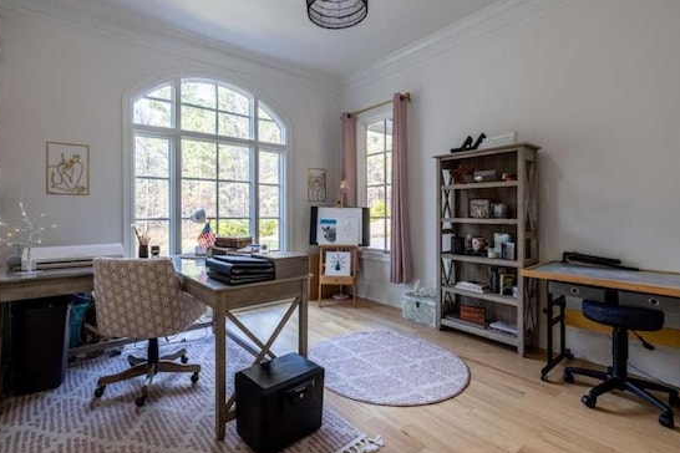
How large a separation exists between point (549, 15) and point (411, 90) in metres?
1.43

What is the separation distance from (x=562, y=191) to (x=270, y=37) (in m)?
3.16

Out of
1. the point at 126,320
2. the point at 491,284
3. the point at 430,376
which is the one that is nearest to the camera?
the point at 126,320

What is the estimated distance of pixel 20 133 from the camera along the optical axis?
2.71m

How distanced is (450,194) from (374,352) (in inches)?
66.5

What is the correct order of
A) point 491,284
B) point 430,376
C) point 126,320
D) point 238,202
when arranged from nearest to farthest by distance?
point 126,320 → point 430,376 → point 491,284 → point 238,202

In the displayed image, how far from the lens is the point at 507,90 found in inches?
130

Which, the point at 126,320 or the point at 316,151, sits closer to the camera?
the point at 126,320

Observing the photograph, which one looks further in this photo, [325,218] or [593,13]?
[325,218]

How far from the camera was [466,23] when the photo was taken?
11.3 ft

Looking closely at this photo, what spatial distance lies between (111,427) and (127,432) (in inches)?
4.8

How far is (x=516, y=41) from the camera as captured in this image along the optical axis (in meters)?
3.21

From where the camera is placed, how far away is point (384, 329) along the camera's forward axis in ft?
11.6

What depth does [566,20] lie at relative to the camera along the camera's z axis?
2919mm

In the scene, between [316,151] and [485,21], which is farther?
[316,151]

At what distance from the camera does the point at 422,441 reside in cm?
188

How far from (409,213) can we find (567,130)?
5.60 ft

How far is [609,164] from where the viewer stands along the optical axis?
2.76 meters

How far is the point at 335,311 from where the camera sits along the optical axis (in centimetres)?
416

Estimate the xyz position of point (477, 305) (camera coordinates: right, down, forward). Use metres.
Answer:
(1.34, 0.77, 3.57)

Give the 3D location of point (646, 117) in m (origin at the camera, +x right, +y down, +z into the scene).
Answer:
(2.16, -0.78, 2.60)

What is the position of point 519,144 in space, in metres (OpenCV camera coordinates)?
(1.43, -0.66, 2.88)

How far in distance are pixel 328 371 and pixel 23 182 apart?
2.89 meters
